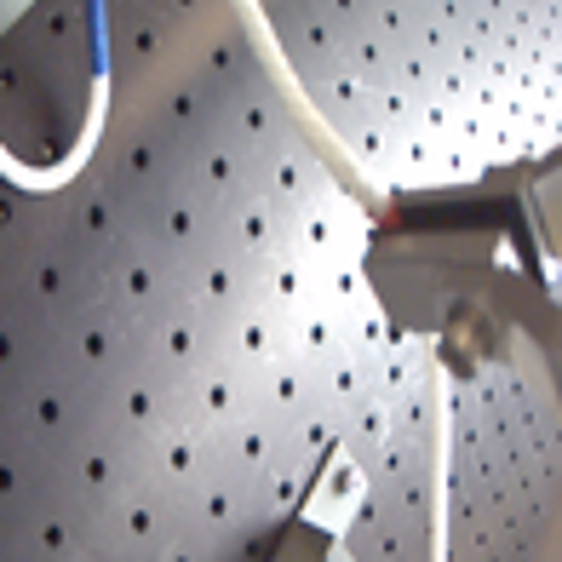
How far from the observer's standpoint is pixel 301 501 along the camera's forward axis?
269 millimetres

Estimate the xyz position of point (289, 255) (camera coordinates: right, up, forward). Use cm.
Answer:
(0.4, 0.9, 26.5)

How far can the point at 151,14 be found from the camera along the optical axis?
0.22 meters

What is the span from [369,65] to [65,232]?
0.17m

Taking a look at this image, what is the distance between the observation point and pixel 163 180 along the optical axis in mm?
228

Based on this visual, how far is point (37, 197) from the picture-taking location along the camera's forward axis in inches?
7.79

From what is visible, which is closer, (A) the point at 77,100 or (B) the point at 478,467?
(A) the point at 77,100

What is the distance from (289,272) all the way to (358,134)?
0.07 meters

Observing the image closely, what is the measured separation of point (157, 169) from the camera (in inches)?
8.91

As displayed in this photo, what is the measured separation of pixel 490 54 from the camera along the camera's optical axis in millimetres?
363

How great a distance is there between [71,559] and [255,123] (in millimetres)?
156

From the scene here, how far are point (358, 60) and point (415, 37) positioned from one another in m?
0.05

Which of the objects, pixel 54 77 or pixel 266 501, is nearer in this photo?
pixel 54 77

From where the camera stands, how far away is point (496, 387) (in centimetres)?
36.6

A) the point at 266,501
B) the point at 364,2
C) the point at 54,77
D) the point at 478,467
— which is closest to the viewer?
the point at 54,77

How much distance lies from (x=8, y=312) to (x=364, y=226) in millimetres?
170

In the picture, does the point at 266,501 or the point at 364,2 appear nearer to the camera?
the point at 266,501

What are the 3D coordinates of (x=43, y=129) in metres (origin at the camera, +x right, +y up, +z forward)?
(-0.084, 0.040, 0.199)

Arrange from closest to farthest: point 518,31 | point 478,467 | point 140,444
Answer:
point 140,444, point 478,467, point 518,31

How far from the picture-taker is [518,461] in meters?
0.39

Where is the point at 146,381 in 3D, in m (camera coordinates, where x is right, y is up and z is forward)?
(-0.051, -0.029, 0.224)

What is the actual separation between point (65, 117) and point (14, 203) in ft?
0.10

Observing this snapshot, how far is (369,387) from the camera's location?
0.971ft
